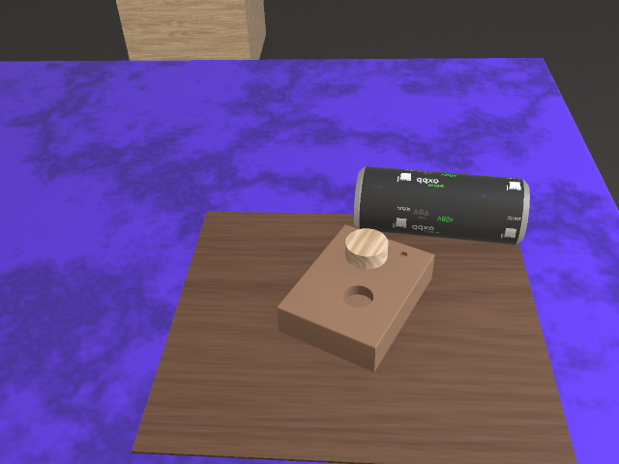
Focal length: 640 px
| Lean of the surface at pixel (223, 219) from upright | 90 degrees |
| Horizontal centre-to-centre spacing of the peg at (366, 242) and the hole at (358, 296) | 4.4 cm |
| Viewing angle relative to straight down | 50 degrees |
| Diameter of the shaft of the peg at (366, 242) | 3.2 cm |
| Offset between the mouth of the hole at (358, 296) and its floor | 0.9 cm |
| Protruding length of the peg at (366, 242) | 1.3 cm |
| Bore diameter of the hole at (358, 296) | 2.1 cm |
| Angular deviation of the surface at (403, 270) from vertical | 90 degrees |
